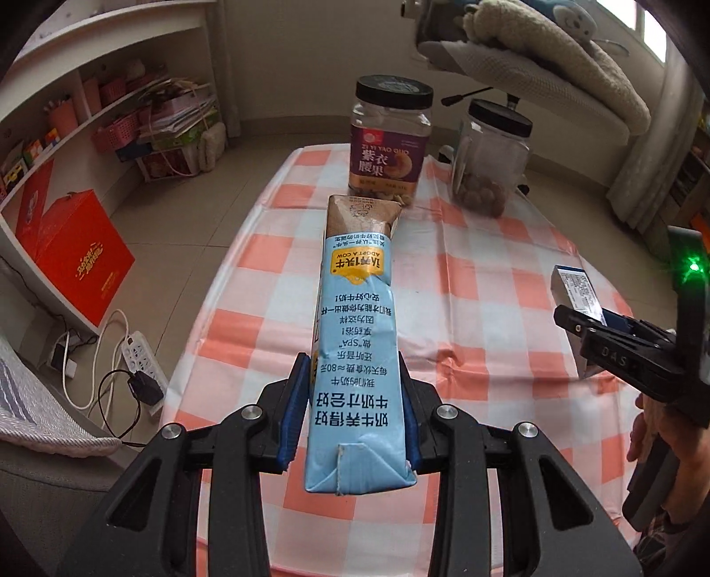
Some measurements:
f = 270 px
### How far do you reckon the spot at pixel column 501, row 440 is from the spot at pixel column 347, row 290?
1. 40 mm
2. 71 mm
2

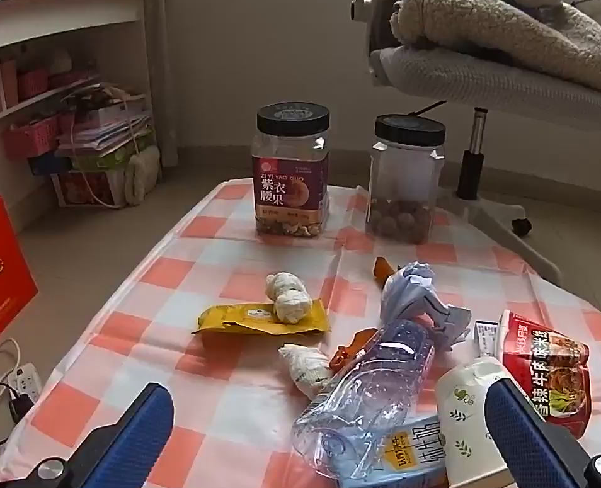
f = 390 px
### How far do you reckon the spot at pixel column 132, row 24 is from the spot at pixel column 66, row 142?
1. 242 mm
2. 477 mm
2

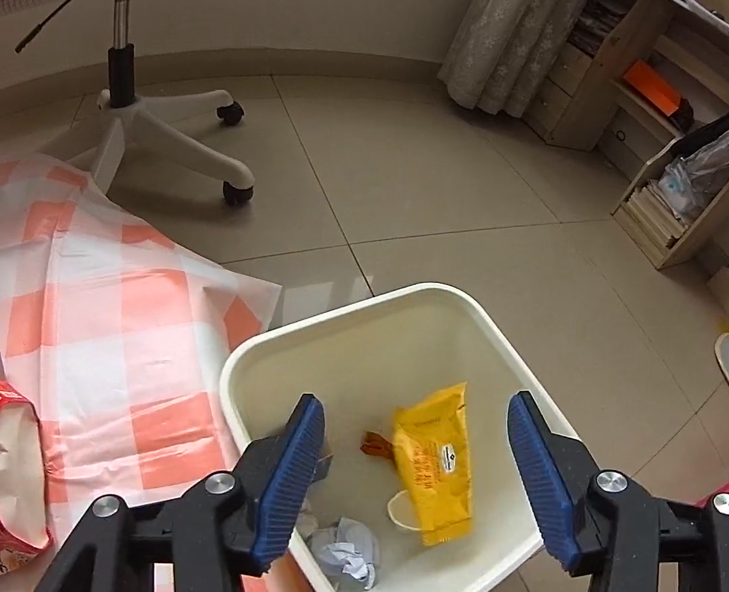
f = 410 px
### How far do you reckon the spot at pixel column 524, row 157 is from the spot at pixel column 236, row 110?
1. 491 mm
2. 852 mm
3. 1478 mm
2

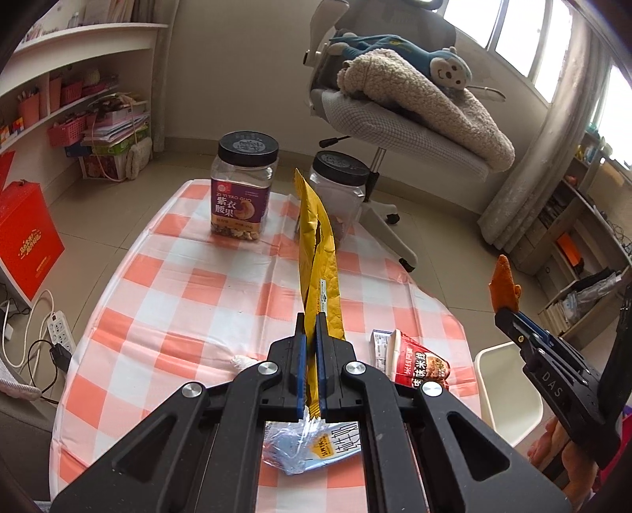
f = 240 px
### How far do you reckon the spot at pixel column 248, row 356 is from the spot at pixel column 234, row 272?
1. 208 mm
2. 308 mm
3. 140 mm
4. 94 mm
3

